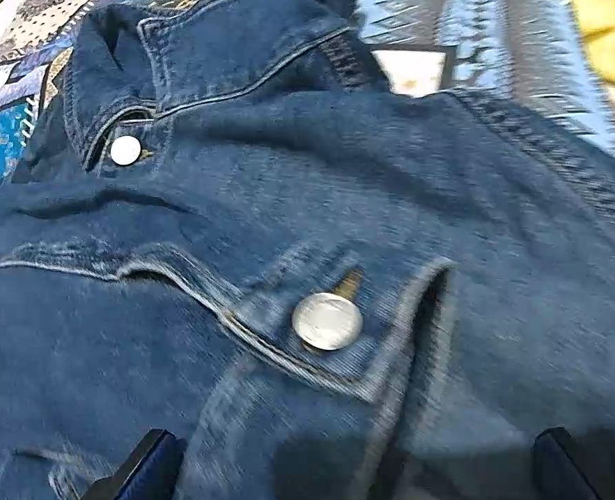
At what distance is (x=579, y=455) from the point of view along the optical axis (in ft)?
0.24

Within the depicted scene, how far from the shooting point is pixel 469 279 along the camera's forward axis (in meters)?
0.13

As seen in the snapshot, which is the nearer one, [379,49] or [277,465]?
[277,465]

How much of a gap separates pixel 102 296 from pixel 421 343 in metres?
0.12

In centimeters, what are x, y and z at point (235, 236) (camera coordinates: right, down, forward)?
(-2.4, -0.5, 14.1)

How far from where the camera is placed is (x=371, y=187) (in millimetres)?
158

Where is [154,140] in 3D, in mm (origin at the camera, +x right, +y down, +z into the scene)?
(-82, -60, 216)

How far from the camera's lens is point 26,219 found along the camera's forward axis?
0.755 ft

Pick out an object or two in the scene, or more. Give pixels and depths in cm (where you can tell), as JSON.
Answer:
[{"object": "metal button", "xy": [327, 321], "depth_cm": 11.0}, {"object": "jacket", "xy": [284, 229]}, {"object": "yellow cloth", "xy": [604, 19], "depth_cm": 24.5}]

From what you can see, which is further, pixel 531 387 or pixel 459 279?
pixel 459 279

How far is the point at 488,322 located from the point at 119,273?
13.3cm

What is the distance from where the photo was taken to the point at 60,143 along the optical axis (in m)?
0.25

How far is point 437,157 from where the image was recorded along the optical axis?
0.15 meters

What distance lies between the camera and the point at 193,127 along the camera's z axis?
20.3cm

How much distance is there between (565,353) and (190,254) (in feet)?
0.40

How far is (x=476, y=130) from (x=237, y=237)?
0.302 ft

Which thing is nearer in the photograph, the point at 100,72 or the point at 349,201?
the point at 349,201

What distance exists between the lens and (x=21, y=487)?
0.407 feet
